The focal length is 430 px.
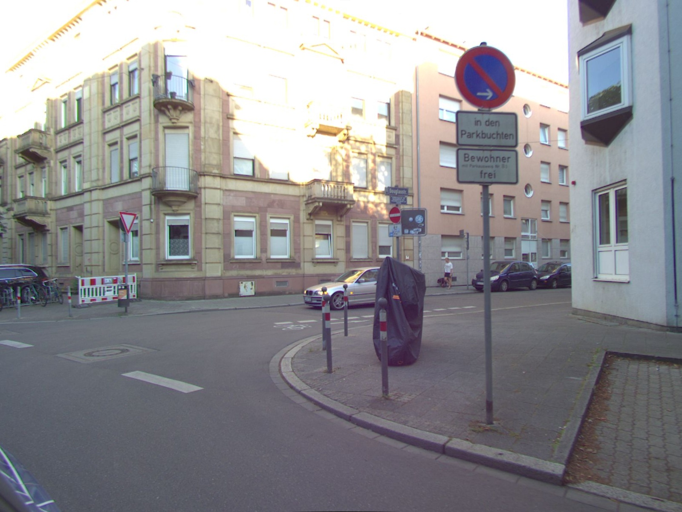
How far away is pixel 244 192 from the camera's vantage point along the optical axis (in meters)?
18.8

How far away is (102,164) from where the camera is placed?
2061 centimetres

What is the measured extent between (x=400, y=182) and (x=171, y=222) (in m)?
12.1

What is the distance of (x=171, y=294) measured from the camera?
17.3 meters

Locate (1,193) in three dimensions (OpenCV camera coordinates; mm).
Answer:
(-22986, -4111, 29126)

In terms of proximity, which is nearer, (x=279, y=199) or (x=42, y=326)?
(x=42, y=326)

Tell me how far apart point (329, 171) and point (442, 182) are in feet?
25.2

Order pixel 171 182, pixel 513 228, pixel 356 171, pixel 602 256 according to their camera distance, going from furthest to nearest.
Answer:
pixel 513 228
pixel 356 171
pixel 171 182
pixel 602 256

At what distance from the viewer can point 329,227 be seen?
21061 mm

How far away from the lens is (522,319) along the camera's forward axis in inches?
412

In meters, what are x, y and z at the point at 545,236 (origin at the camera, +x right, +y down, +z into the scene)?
(14.65, -1.36, 30.23)

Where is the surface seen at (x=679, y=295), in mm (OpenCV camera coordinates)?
(6131, 695, 7598)

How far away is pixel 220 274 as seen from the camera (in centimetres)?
1806

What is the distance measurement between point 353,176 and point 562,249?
1900cm

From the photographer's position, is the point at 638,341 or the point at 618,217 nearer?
the point at 638,341

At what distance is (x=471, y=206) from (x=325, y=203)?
1081 centimetres

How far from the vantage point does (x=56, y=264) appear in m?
23.5

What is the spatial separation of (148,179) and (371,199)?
35.1ft

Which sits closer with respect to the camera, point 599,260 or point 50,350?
point 50,350

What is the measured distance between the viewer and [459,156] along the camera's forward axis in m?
3.67

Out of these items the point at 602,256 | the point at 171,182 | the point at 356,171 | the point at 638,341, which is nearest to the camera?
the point at 638,341

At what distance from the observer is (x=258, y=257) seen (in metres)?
19.1

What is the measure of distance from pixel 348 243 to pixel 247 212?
540cm
